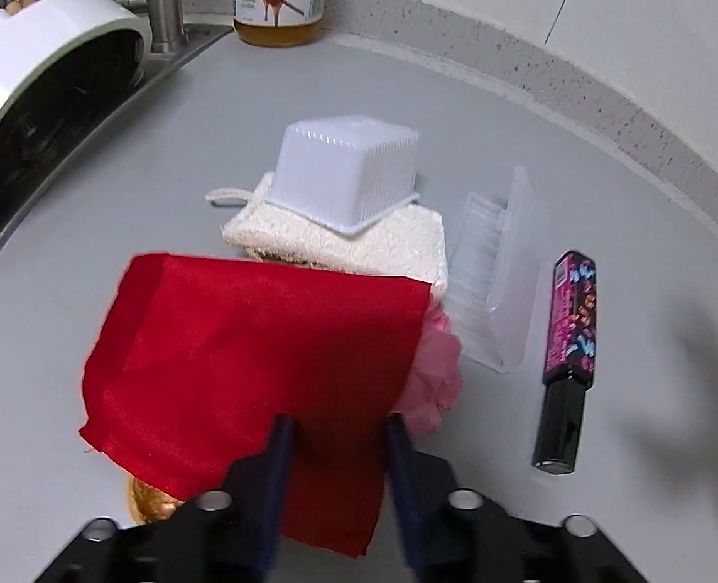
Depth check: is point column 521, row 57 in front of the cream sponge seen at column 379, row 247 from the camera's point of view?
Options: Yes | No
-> No
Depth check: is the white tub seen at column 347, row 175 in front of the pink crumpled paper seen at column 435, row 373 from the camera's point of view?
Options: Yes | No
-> No
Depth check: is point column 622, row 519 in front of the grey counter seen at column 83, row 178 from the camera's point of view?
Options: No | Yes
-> Yes
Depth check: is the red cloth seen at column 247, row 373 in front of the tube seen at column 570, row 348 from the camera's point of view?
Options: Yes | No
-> Yes
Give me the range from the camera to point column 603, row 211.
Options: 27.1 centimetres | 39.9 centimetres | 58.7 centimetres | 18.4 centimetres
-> 27.1 centimetres
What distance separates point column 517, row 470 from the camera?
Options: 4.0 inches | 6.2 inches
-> 6.2 inches
